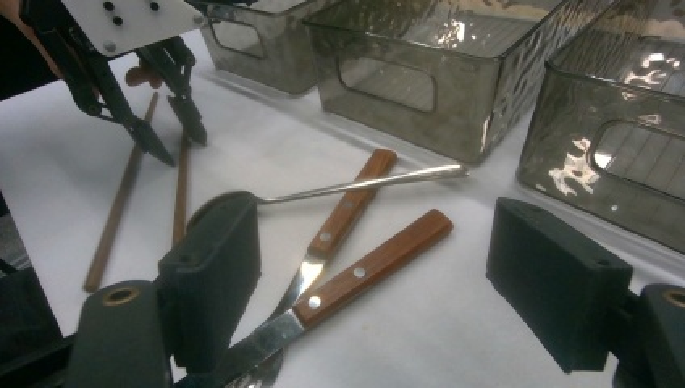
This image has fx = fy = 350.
deeper of the spoon and the knife handle at (315,307): the spoon
the knife handle at (315,307) width: 0.5 inches
physical length of the knife handle at (315,307): 3.8 inches
measured distance the knife handle at (315,307) to the spoon at (446,172): 4.8 inches
